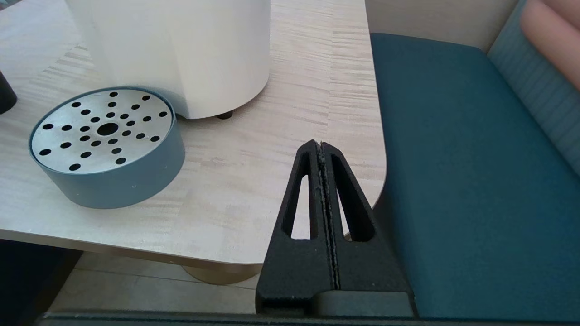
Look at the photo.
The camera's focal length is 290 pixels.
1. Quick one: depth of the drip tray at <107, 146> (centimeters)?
roughly 25.4 cm
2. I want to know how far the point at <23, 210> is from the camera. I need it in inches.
roughly 10.1 in
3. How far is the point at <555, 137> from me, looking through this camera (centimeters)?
roughly 80.8 cm
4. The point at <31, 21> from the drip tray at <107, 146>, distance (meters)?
roughly 0.446 m
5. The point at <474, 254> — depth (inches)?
roughly 22.1 in
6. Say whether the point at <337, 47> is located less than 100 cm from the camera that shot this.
yep
